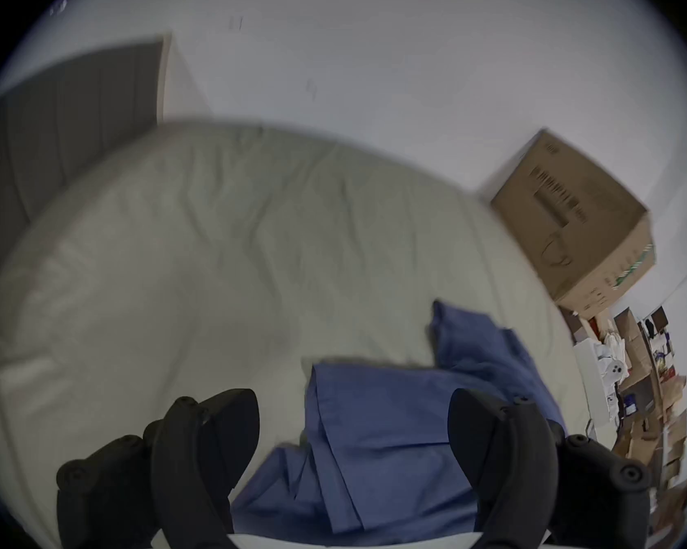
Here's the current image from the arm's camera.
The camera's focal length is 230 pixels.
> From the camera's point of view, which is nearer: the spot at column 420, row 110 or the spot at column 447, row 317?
the spot at column 447, row 317
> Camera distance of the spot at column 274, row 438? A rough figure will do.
17cm
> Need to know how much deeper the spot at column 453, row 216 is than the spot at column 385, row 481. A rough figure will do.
46cm
